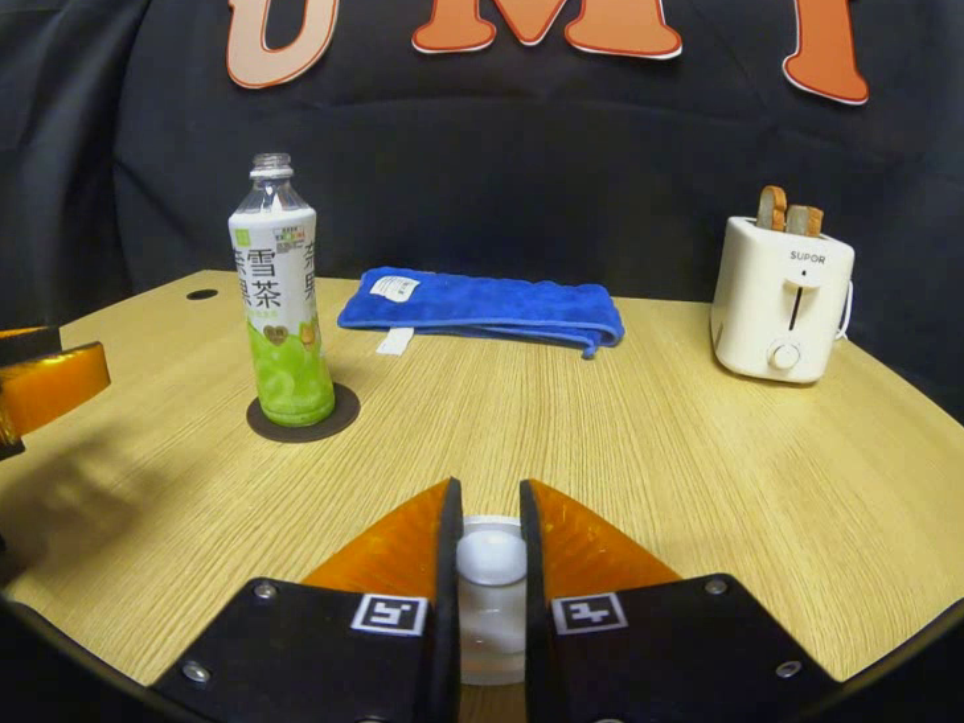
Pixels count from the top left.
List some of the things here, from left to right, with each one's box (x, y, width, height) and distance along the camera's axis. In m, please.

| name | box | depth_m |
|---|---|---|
| green tea bottle | [229, 153, 106, 274] | 0.229 |
| blue towel | [337, 267, 286, 91] | 0.481 |
| white toaster | [710, 217, 144, 166] | 0.328 |

